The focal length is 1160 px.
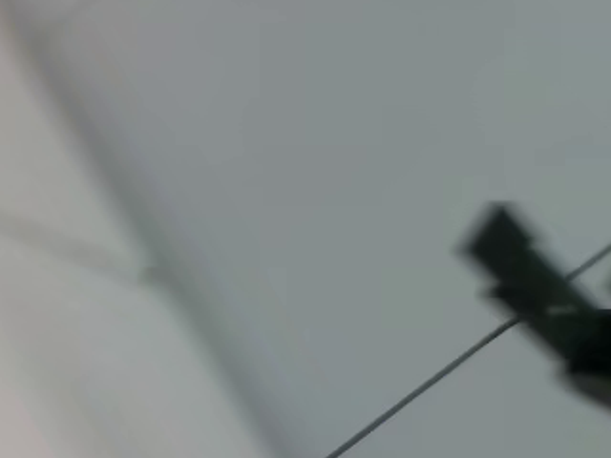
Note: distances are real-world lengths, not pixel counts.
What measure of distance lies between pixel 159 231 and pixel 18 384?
0.312 meters

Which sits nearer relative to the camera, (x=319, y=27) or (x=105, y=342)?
(x=105, y=342)

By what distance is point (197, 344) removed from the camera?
30.69 inches

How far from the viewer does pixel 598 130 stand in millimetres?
731

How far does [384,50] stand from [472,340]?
0.670 ft

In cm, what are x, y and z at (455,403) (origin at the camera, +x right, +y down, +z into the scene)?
(9.4, 11.0, 72.6)

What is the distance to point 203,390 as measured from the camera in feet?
2.415

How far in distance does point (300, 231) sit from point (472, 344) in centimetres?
13.8

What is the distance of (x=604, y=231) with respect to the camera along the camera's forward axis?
0.720 metres

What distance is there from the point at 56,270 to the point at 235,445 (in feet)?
0.537

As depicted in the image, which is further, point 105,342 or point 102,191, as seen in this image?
point 102,191

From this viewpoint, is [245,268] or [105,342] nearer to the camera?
[105,342]

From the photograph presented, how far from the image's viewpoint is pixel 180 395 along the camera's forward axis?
686mm

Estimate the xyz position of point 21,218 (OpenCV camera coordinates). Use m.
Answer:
(-0.153, -0.006, 0.643)

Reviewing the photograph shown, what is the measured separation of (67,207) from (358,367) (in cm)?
20.9

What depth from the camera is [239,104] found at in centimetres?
80.3

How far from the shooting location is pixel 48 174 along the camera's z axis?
2.430ft

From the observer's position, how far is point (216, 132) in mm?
805

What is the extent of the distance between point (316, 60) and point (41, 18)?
0.211m

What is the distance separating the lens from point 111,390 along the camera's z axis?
23.34 inches

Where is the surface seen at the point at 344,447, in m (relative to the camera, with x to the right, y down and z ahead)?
(0.025, 0.140, 0.740)
